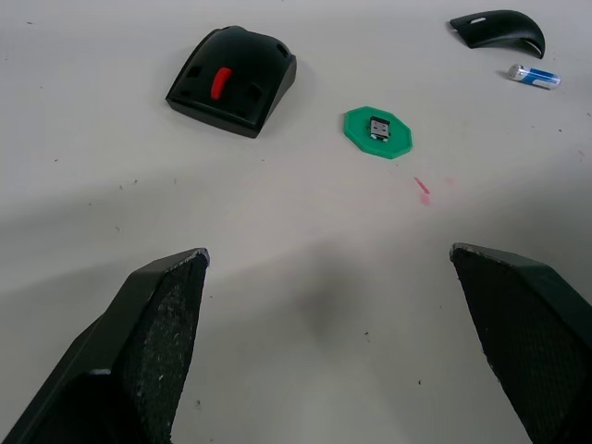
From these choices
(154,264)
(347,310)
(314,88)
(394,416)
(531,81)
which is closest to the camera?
(154,264)

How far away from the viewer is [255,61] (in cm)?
22.1

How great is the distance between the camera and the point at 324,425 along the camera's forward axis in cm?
12.8

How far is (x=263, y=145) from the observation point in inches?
8.39

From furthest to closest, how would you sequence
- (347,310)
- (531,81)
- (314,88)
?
(531,81), (314,88), (347,310)

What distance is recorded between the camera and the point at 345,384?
14.0 centimetres

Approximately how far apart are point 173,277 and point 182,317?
0.035 feet

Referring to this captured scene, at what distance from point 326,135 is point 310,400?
155 millimetres

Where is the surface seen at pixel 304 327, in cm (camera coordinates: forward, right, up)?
(15.1, 0.4, -4.4)

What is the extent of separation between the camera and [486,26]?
37.0 cm

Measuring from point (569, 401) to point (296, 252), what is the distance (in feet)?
0.399

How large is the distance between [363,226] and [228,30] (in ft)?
0.510

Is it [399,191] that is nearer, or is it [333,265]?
[333,265]

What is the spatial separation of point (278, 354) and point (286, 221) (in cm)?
6.6

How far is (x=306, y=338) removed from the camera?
148mm

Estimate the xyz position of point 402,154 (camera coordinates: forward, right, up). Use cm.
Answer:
(23.5, 7.0, 4.3)

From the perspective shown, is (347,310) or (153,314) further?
(347,310)

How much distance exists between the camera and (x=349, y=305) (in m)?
0.161

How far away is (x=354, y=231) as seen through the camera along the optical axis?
188mm

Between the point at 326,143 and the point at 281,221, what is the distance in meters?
0.070

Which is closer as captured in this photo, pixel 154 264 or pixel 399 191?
pixel 154 264

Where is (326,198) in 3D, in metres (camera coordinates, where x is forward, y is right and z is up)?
(0.198, 0.018, 0.012)

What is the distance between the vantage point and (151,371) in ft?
0.210
